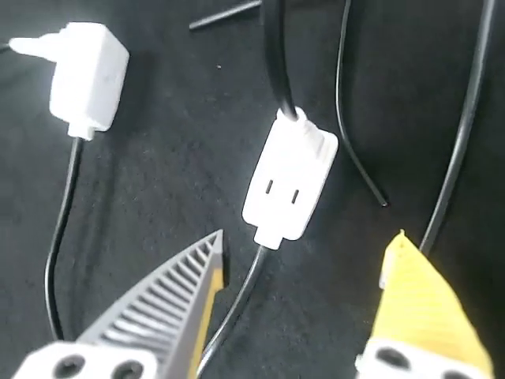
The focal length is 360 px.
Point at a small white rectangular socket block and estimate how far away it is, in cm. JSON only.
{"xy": [298, 153], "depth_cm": 14.6}
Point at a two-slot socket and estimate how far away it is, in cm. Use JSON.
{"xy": [271, 183], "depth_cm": 15.3}
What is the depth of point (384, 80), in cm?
16.9
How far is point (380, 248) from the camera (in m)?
0.163
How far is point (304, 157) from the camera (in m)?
0.147
